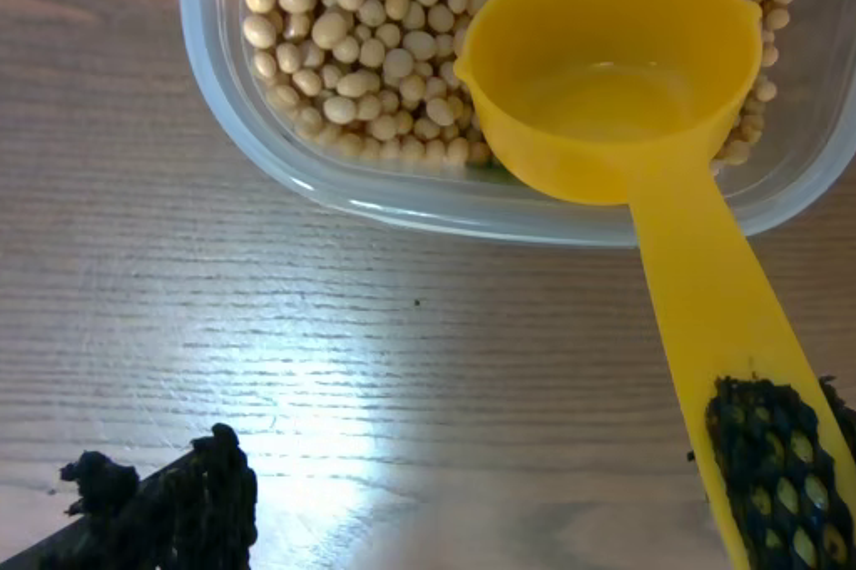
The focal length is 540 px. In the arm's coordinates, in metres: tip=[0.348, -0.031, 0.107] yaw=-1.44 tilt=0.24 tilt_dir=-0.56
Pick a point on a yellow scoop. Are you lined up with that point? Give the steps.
Yellow scoop: pixel (609, 66)
Going straight down, the gripper lands at: (454, 284)
Gap right in the picture ≈ 0.036 m
Gap up in the picture ≈ 0.073 m
Picture right, in the arm's axes = (cos(yaw), sin(yaw)) = (cos(-1.44), sin(-1.44)) = (0.130, -0.991)
Picture up, in the arm's axes = (-sin(yaw), cos(yaw)) = (0.991, 0.130)
Move = gap right × picture right + gap up × picture up = 0.036 × (0.130, -0.991) + 0.073 × (0.991, 0.130) = (0.077, -0.026) m
New position = tip + move = (0.348, -0.031) + (0.077, -0.026) = (0.425, -0.057) m
Length of the move = √(0.077² + (-0.026)²) = 0.081 m
Lined up (within 0.02 m)? 0.081 ≥ 0.02, so no
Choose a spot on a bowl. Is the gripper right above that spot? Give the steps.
Bowl: pixel (850, 7)
Going straight down, the gripper lands at: (454, 284)
Gap right in the picture ≈ 0.095 m
Gap up in the picture ≈ 0.087 m
Picture right, in the arm's axes = (cos(yaw), sin(yaw)) = (cos(-1.44), sin(-1.44)) = (0.130, -0.991)
Picture up, in the arm's axes = (-sin(yaw), cos(yaw)) = (0.991, 0.130)
Move = gap right × picture right + gap up × picture up = 0.095 × (0.130, -0.991) + 0.087 × (0.991, 0.130) = (0.099, -0.083) m
New position = tip + move = (0.348, -0.031) + (0.099, -0.083) = (0.447, -0.114) m
Length of the move = √(0.099² + (-0.083)²) = 0.129 m
Lined up (within 0.02 m)? 0.129 ≥ 0.02, so no
